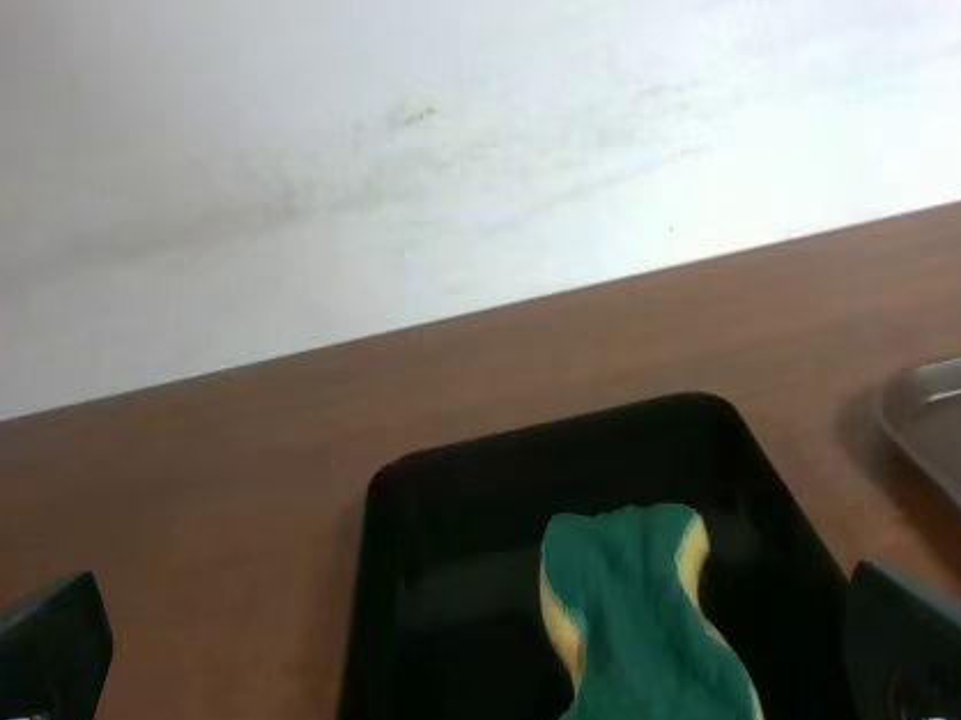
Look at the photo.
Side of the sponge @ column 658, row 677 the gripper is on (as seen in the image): left
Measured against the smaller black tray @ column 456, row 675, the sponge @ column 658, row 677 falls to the right in the image.
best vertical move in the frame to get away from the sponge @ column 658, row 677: up
